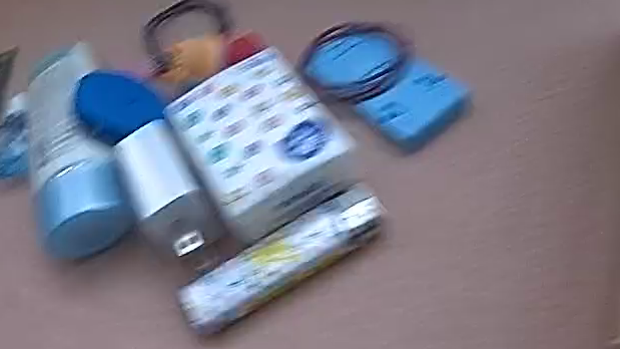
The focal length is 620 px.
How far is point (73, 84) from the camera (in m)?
0.289
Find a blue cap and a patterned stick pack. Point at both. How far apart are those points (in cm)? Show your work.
Blue cap: pixel (118, 104), depth ≈ 26.9 cm
Patterned stick pack: pixel (286, 261), depth ≈ 22.8 cm
Offset across the image ≈ 10.8 cm
Depth offset = 26.9 − 22.8 = 4.1 cm
Distance = √(offset across the image² + depth offset²) = √(10.8² + 4.1²) = 11.6 cm
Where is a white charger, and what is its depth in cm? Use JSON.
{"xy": [166, 186], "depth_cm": 22.8}
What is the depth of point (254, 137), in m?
0.238
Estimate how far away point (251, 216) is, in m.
0.229
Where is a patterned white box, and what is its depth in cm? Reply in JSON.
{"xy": [261, 140], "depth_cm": 23.7}
